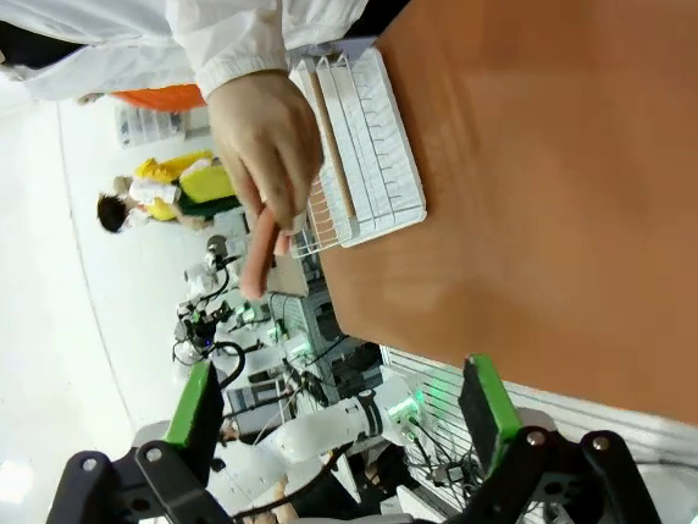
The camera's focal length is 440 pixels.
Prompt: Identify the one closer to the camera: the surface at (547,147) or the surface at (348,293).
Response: the surface at (547,147)

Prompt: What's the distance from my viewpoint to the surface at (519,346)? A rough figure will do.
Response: approximately 0.6m

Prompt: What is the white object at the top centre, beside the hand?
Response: A white wire rack

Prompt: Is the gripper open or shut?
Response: The gripper is open, with its jaws spread wide apart.

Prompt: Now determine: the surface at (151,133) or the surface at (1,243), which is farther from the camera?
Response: the surface at (151,133)

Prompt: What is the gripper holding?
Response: The gripper isn't holding anything.

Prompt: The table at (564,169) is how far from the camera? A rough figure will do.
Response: approximately 0.4m

